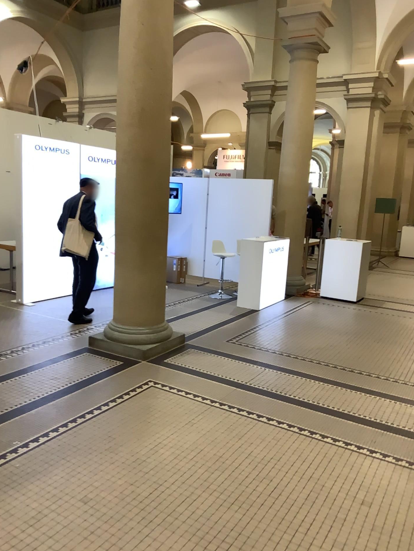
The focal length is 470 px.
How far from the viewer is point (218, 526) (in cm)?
228

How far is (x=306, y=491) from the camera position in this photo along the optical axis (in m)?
2.59

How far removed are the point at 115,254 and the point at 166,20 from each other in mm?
2220

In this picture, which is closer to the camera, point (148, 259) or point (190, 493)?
point (190, 493)

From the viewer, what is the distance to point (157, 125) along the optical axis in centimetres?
439

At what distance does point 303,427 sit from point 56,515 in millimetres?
1746

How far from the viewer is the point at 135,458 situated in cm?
281

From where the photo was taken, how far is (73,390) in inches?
146

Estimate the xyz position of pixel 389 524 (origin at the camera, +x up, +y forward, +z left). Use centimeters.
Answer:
(-125, 236, -92)

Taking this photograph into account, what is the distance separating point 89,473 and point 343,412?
1948 mm

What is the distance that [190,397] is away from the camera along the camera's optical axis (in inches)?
146

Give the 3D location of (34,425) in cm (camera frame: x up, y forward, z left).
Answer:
(-100, 313, 115)

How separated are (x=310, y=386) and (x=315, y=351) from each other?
37.7 inches

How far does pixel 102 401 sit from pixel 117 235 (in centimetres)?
164

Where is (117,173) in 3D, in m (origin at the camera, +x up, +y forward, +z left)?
(0.95, 4.37, 0.83)

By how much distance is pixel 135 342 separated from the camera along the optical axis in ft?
15.0

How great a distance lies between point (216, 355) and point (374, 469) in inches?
82.9

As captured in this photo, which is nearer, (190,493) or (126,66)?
(190,493)

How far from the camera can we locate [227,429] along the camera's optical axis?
322 centimetres

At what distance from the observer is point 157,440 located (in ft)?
9.92

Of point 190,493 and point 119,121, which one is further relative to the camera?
point 119,121
